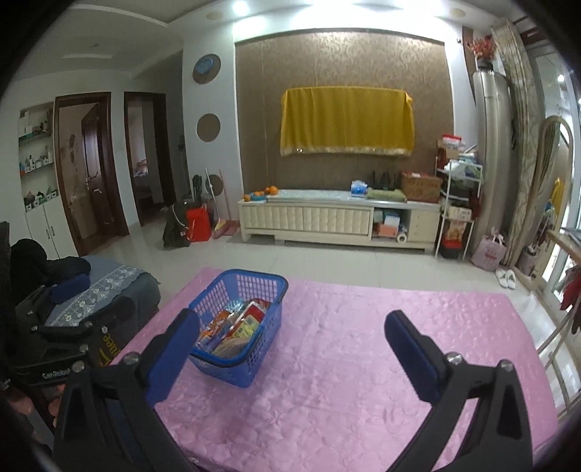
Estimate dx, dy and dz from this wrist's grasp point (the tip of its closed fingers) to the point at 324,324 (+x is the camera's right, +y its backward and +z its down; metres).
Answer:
(0.082, -0.392, 0.157)

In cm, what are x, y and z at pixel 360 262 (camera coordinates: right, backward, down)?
(50.7, -157.9, 12.3)

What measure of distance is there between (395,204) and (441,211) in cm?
40.4

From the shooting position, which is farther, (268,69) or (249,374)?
(268,69)

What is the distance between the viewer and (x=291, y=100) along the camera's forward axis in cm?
159.3

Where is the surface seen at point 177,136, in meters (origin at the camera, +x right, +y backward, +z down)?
(-1.687, -2.716, -1.629)

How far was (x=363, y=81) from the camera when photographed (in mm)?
1423

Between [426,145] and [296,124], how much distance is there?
1.150m

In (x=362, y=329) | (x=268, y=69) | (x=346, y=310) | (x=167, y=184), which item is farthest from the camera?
(x=167, y=184)

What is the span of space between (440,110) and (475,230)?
1.075 meters

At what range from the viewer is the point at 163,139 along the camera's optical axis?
2722 millimetres

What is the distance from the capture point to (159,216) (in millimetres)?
2845

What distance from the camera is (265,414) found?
31.2 cm

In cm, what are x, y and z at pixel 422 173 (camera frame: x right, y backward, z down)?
(116.3, -163.9, -64.0)

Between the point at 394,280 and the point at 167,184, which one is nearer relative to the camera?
the point at 394,280

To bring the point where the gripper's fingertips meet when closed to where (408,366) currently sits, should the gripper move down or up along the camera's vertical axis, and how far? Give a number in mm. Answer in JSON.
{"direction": "down", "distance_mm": 21}

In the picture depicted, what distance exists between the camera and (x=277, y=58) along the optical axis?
1493mm

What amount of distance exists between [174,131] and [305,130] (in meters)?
2.256

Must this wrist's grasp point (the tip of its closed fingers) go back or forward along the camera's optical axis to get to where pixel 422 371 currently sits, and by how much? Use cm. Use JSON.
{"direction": "back", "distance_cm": 5.7}

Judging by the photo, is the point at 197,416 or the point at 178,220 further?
the point at 178,220

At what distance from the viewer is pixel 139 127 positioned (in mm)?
2796

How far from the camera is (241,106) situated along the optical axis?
1.782m

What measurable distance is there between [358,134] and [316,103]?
43.3 centimetres

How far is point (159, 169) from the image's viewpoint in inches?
115.59

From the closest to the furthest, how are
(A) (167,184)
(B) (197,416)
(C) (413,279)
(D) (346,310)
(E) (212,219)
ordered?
(B) (197,416), (D) (346,310), (C) (413,279), (E) (212,219), (A) (167,184)

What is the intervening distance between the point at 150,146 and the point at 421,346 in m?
3.958

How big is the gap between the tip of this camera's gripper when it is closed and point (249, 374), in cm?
30.9
